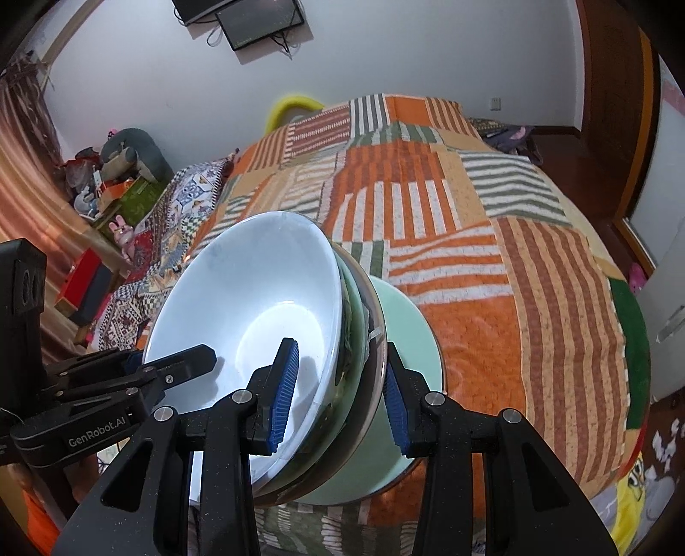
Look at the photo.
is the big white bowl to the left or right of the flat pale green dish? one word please left
Who's farther from the camera here, the pale green plate @ (407, 342) or the surface at (338, 78)? the surface at (338, 78)
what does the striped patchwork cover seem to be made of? fabric, maybe cotton
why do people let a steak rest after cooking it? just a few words so it keeps its juices
Is the gap between the camera and the surface at (383, 387) smaller than 2 inches? (yes/no) no
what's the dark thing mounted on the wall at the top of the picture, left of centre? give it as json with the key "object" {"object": "screen"}
How far into the scene is the surface at (324, 94), counting from the camera? around 46.9 inches
At what distance from the camera does the surface at (320, 432) appear? around 3.3 inches
